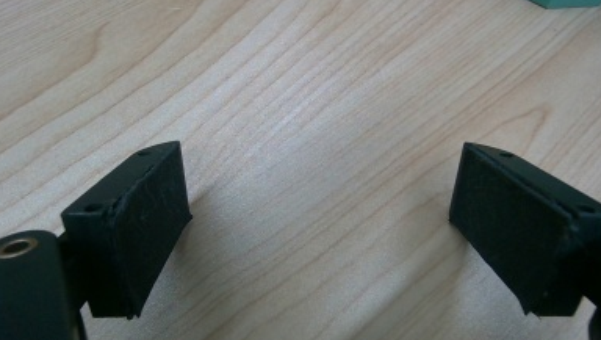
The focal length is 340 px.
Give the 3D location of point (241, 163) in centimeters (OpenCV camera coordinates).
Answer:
(-1.8, -0.2, 10.7)

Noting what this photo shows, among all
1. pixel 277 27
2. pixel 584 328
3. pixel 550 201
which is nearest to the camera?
pixel 550 201

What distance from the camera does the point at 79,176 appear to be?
10.4cm

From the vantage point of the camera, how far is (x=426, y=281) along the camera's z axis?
0.093 metres

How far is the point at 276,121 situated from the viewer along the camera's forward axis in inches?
4.48

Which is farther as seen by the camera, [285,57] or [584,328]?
[285,57]

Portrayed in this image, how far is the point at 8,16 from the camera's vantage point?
0.132m

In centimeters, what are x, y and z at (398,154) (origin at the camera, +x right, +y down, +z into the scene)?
(3.1, -0.5, 10.9)

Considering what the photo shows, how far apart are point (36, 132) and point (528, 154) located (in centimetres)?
16.1

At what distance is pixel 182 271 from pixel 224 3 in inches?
4.09

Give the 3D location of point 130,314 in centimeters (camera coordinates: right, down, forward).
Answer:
(-3.1, 2.6, 6.1)

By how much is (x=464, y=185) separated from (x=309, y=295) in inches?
1.95

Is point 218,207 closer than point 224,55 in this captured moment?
Yes

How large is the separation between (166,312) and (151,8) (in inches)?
4.49

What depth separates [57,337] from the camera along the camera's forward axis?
43mm

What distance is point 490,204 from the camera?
0.255 feet

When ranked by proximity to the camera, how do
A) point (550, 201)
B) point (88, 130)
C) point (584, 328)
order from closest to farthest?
point (550, 201), point (584, 328), point (88, 130)

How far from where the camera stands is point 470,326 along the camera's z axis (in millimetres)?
88

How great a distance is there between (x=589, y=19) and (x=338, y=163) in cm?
12.1

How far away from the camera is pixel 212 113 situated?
115 mm

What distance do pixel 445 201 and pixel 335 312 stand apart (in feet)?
0.153

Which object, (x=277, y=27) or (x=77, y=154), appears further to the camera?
(x=277, y=27)

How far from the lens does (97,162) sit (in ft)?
0.349
